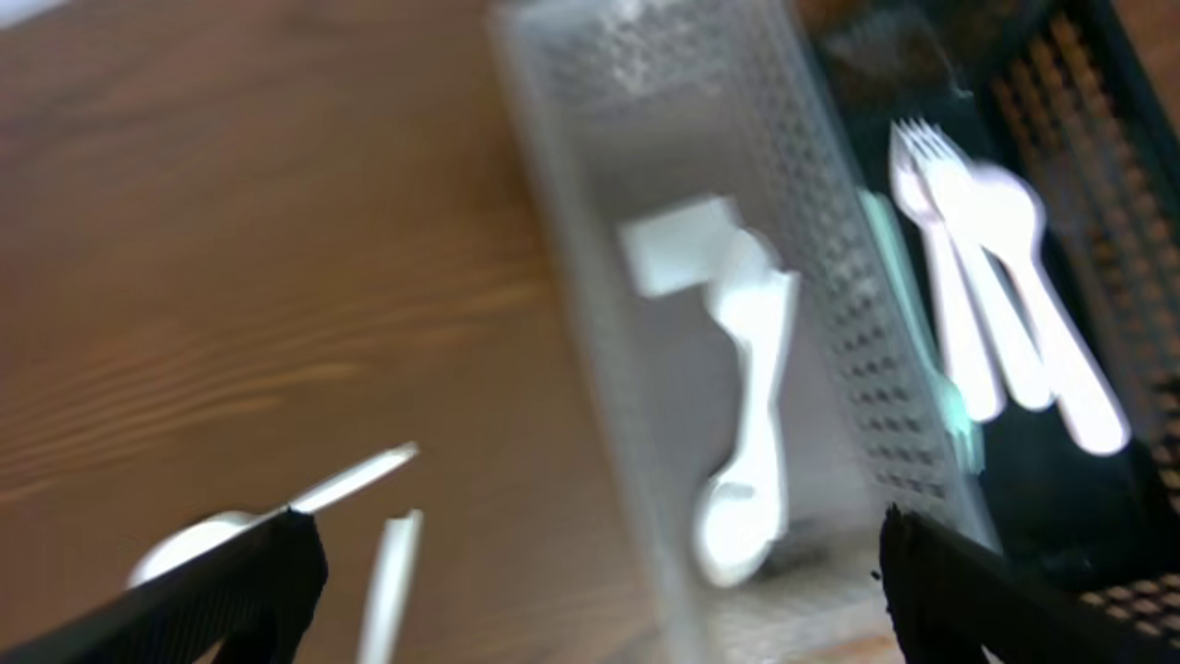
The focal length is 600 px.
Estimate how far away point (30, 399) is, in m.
0.40
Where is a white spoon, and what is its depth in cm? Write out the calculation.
Position in the image: (1005, 224)
Edge pixels: (981, 169), (1120, 447)
Size in pixels = √((1120 - 981)² + (447 - 169)²) = 311 px
Actual size ≈ 15.7 cm
Distance from the camera = focal length · actual size / size in pixels = 600 · 15.7 / 311 = 30.3 cm
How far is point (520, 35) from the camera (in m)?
0.28
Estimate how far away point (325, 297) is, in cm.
37.8
